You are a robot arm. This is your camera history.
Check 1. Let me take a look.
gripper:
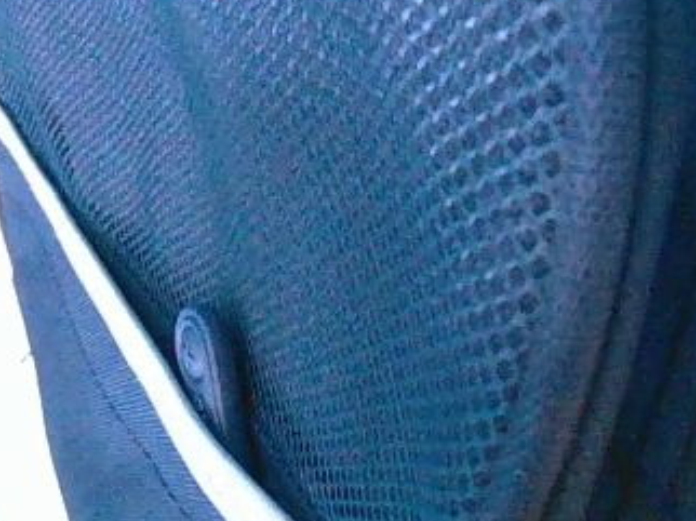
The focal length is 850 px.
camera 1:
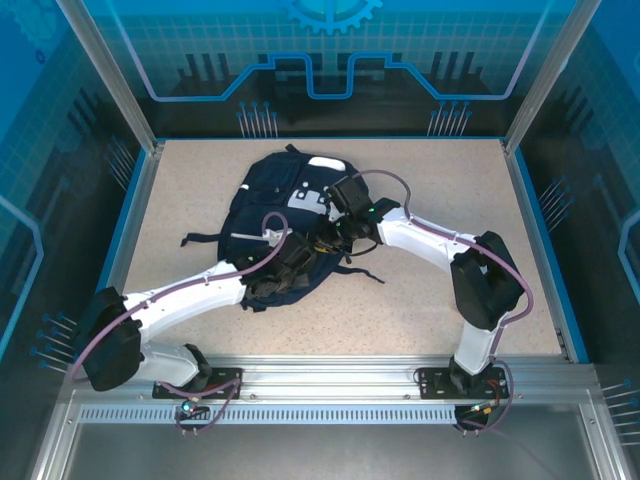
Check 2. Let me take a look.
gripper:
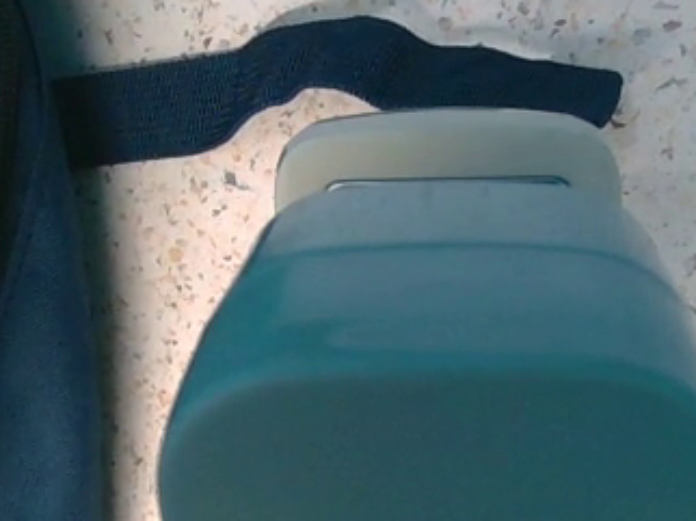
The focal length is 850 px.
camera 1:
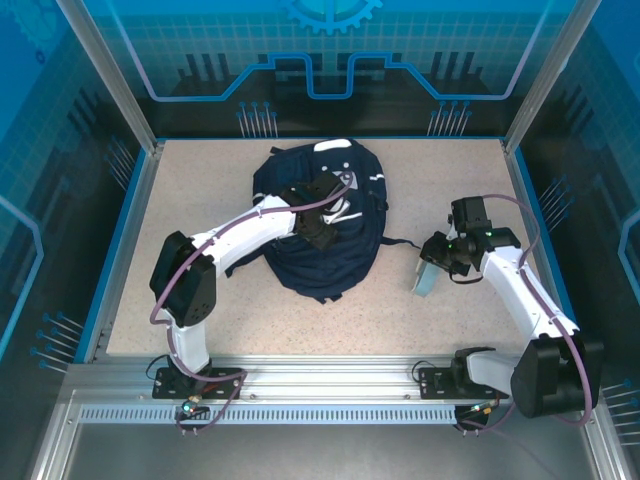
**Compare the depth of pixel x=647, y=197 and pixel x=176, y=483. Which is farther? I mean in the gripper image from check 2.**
pixel x=647, y=197

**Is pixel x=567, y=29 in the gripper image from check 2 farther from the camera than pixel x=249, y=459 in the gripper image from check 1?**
yes

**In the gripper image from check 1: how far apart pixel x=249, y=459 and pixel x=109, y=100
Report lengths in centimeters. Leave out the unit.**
7

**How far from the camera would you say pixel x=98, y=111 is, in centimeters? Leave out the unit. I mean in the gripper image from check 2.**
24

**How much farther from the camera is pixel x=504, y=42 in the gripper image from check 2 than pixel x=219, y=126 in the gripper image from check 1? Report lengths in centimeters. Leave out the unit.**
8

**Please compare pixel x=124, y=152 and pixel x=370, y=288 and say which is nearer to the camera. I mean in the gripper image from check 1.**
pixel x=370, y=288

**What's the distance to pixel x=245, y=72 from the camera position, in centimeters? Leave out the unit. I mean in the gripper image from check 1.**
10

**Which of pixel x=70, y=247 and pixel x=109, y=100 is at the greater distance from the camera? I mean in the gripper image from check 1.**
pixel x=70, y=247

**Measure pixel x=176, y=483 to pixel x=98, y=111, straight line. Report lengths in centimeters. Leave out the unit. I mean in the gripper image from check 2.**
21

